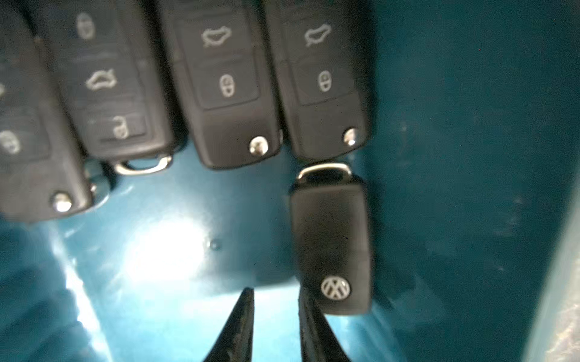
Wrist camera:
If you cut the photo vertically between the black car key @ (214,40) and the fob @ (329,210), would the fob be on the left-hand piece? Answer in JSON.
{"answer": "no"}

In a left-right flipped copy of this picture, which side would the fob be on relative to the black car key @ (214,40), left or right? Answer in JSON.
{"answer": "left"}

